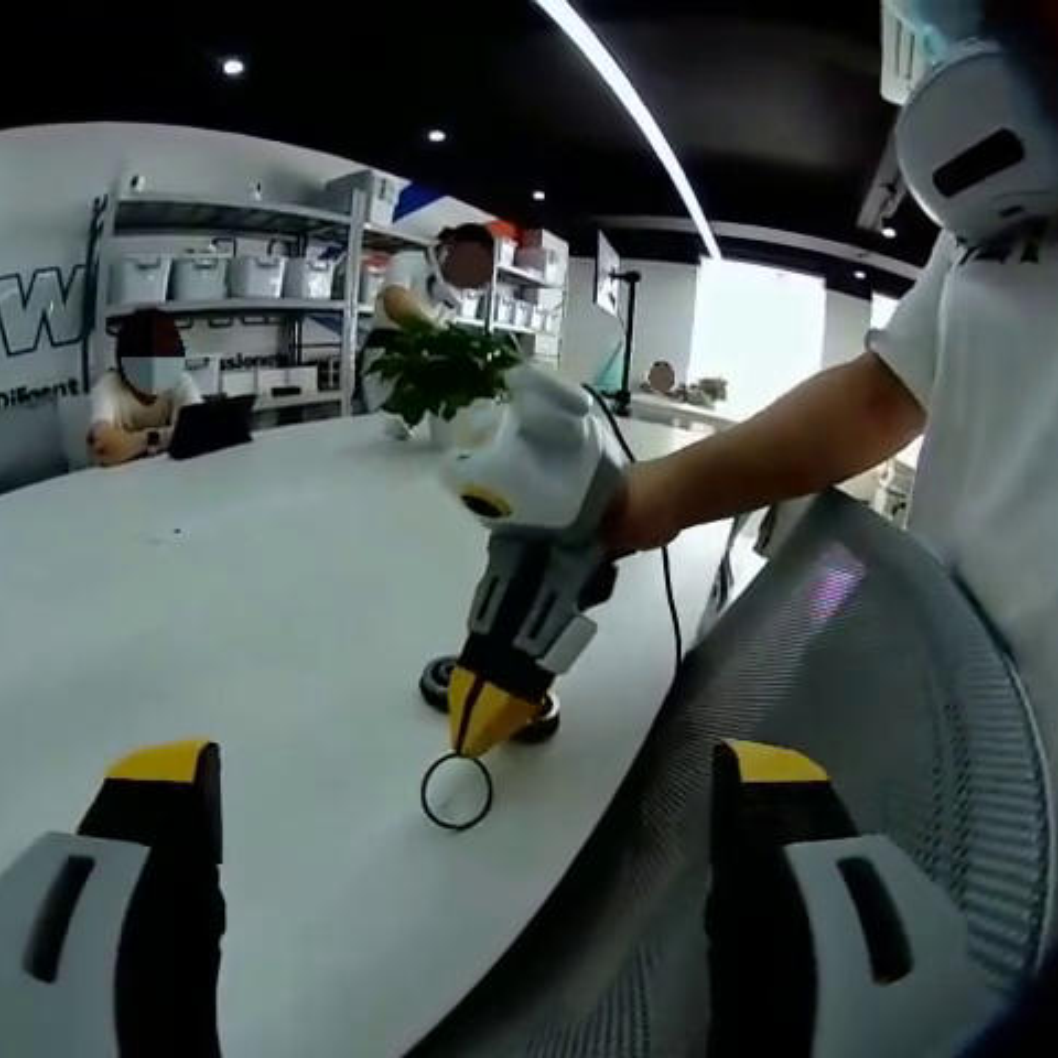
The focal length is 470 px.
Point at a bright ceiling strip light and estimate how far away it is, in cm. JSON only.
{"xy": [675, 170], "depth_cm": 245.5}
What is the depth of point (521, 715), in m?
0.228
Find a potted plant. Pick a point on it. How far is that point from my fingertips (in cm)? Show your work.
Where the fingertips would meet: pixel (495, 754), depth ~ 11.6 cm
Potted plant: pixel (439, 369), depth ~ 92.5 cm
Forward = object depth - fingertip depth = 92.5 - 11.6 = 80.9 cm
Right of the fingertips ~ -9.2 cm
Down from the fingertips ~ -40.6 cm
Straight-line distance = sqrt(forward**2 + right**2 + down**2) = sqrt(80.9**2 + (-9.2)**2 + (-40.6)**2) = 91.0 cm
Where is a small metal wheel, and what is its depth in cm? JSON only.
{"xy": [435, 677], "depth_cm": 31.0}
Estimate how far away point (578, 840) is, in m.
0.211
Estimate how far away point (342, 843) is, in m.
0.198
